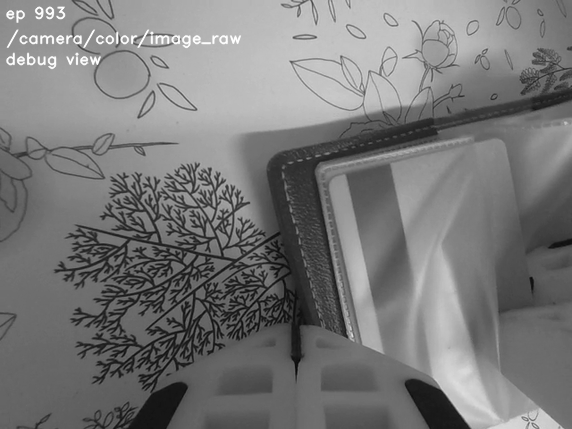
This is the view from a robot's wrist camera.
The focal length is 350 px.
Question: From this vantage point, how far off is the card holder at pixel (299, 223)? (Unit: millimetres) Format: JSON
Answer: {"estimate_mm": 89}

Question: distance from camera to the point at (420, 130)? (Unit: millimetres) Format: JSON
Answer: {"estimate_mm": 102}

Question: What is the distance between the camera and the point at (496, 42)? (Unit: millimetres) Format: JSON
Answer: {"estimate_mm": 137}

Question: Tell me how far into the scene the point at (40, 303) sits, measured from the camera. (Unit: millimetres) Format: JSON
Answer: {"estimate_mm": 75}

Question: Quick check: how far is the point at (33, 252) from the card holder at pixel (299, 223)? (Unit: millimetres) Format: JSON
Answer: {"estimate_mm": 60}

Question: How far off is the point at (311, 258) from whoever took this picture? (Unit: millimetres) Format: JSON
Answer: {"estimate_mm": 90}

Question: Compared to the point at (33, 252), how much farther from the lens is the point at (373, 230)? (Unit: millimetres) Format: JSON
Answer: {"estimate_mm": 20}

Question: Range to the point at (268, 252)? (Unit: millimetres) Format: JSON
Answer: {"estimate_mm": 95}

